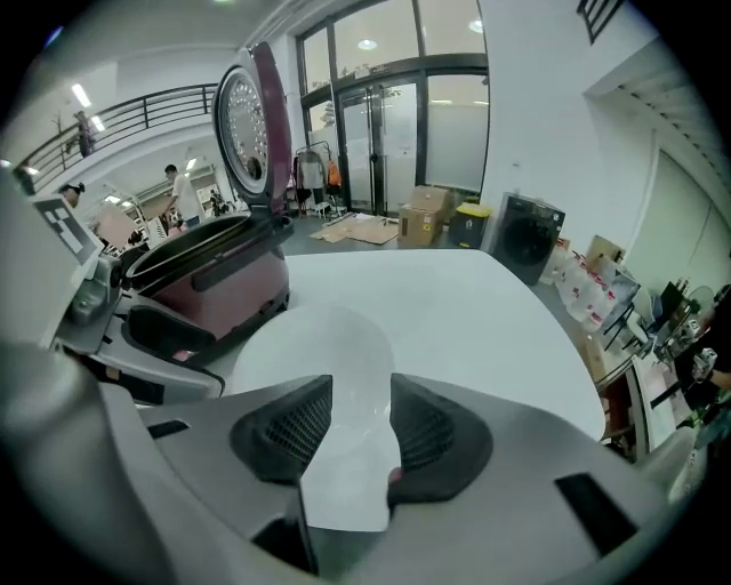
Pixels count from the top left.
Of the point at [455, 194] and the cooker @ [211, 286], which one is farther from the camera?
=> point at [455, 194]
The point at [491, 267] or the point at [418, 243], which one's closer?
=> point at [491, 267]
